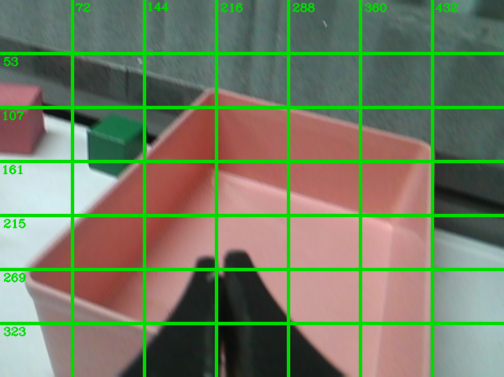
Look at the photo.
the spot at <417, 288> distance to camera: 37.0 centimeters.
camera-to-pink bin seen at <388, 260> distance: 51.5 centimeters.
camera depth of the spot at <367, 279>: 48.8 centimeters.
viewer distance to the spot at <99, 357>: 31.7 centimeters.
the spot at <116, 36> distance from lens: 65.8 centimeters.
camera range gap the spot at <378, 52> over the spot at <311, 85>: 15.0 centimeters.
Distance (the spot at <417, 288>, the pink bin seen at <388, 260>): 14.6 centimeters.
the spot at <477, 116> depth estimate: 61.8 centimeters.
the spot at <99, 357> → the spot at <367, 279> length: 26.3 centimeters.
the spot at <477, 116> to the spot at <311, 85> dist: 19.5 centimeters.
